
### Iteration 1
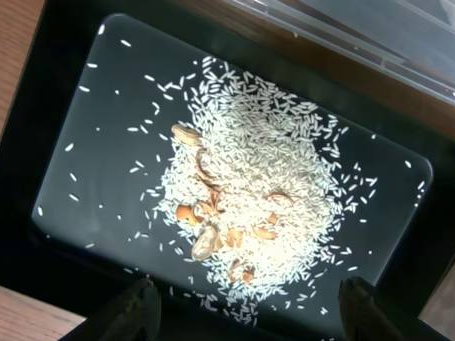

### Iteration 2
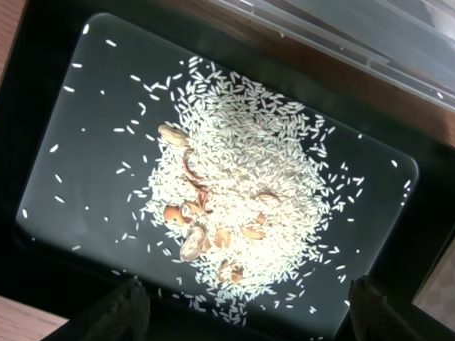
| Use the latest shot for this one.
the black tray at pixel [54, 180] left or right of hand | left |
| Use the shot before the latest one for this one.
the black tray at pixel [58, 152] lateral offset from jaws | left: 12.4 cm |
